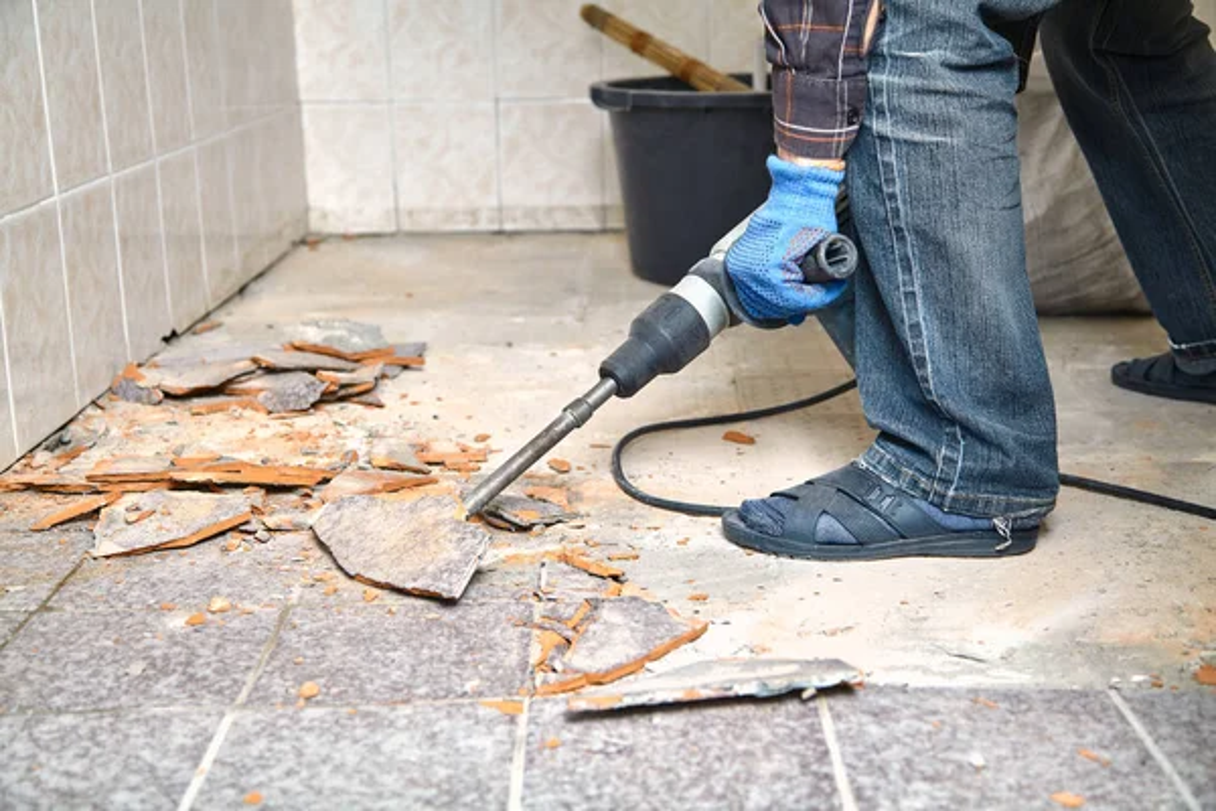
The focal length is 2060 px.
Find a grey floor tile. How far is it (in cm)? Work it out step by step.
Pixel: (400, 653)
Opposite edges: (268, 664), (529, 643)
Size in pixels = √((529 - 268)² + (664 - 643)²) = 262 px
Actual size ≈ 21.5 cm
Distance = focal length × actual size / size in pixels = 2060 × 21.5 / 262 = 169.0 cm
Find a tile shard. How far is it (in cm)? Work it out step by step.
Pixel: (720, 682)
Opposite edges: (568, 700), (858, 670)
Size in pixels = √((858 - 568)² + (700 - 670)²) = 292 px
Actual size ≈ 22.7 cm
Distance = focal length × actual size / size in pixels = 2060 × 22.7 / 292 = 160.1 cm
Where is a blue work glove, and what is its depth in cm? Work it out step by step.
Pixel: (787, 244)
Opposite edges: (767, 319), (807, 167)
Size in pixels = √((807 - 767)² + (319 - 167)²) = 157 px
Actual size ≈ 13.8 cm
Distance = focal length × actual size / size in pixels = 2060 × 13.8 / 157 = 181.1 cm
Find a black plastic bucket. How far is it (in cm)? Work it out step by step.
Pixel: (684, 167)
Opposite edges: (673, 282), (690, 88)
Size in pixels = √((690 - 673)² + (282 - 88)²) = 195 px
Actual size ≈ 26.7 cm
Distance = focal length × actual size / size in pixels = 2060 × 26.7 / 195 = 282.1 cm
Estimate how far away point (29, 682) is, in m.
1.646
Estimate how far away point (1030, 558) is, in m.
1.862
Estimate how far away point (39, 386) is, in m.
2.156
